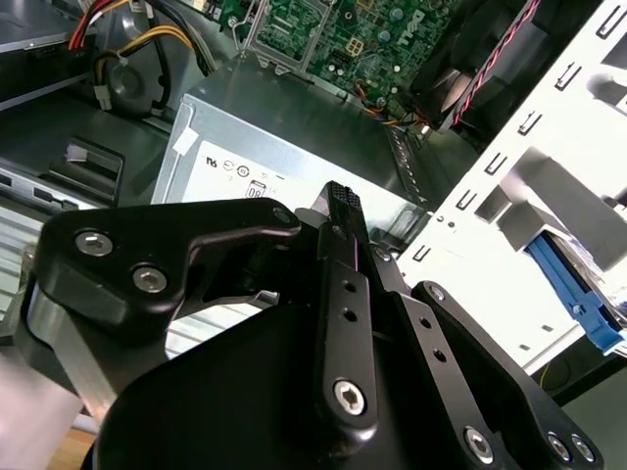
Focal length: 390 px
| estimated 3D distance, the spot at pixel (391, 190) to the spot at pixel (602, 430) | 82.5 inches |
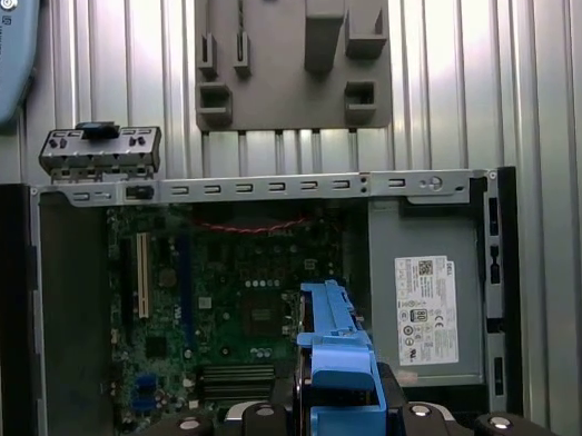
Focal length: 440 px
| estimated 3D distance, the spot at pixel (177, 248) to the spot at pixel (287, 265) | 4.5 inches |
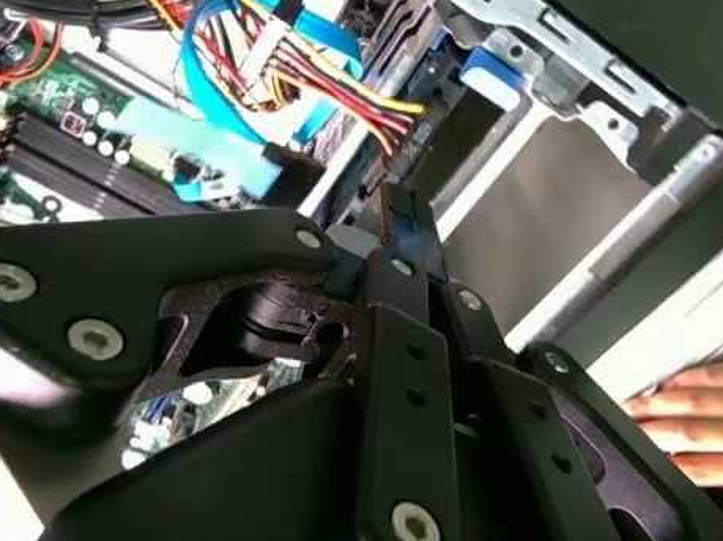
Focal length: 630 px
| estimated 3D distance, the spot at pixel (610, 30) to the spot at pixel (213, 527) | 5.5 inches |
